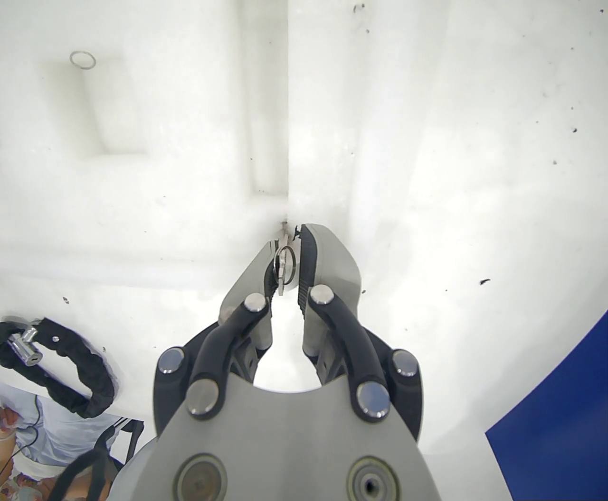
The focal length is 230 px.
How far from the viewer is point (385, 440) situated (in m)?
0.050

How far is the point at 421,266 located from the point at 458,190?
63 millimetres

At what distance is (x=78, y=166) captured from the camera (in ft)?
0.416

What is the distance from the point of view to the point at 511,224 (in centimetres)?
15.2

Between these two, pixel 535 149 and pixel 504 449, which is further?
pixel 504 449

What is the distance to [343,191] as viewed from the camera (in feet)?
0.425

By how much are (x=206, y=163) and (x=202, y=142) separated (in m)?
0.011

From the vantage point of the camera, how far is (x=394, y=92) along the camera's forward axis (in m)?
0.104

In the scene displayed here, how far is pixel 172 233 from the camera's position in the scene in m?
0.146

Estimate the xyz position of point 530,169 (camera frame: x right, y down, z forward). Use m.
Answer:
(0.151, -0.044, 0.133)

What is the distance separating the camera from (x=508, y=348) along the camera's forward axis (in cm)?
21.2

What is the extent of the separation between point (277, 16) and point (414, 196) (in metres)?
0.124

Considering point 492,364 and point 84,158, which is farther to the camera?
point 492,364

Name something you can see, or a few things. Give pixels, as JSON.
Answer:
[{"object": "key", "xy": [281, 269]}]

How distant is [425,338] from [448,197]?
14.4 cm

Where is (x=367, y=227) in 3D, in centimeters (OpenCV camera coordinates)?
(4.4, -0.7, 14.3)

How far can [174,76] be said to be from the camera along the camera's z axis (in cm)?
10.4

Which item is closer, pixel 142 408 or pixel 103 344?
pixel 103 344
